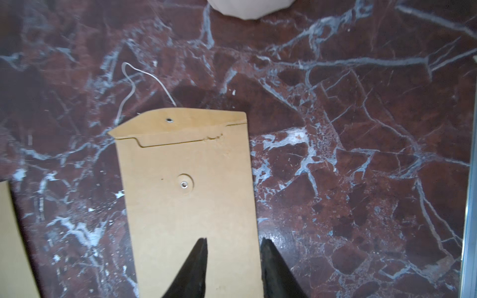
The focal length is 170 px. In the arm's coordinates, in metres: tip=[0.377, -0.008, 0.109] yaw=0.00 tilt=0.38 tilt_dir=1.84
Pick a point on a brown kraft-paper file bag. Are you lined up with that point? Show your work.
Brown kraft-paper file bag: pixel (181, 147)
Where the gripper would land: (243, 185)
Gap right in the picture ≈ -0.078 m
Gap up in the picture ≈ 0.043 m
Picture right, in the arm's axes = (cos(yaw), sin(yaw)) = (cos(0.00), sin(0.00)) = (1.000, 0.000)
Picture up, in the arm's axes = (-sin(yaw), cos(yaw)) = (0.000, 1.000)
Move = gap right · picture right + gap up · picture up = -0.078 · (1.000, 0.000) + 0.043 · (0.000, 1.000) = (-0.078, 0.043) m
Goal = tip + move = (0.377, -0.008) + (-0.078, 0.043) = (0.299, 0.035) m
Length of the move = √((-0.078)² + 0.043²) = 0.089 m
Lined up (within 0.02 m)? 0.089 ≥ 0.02, so no
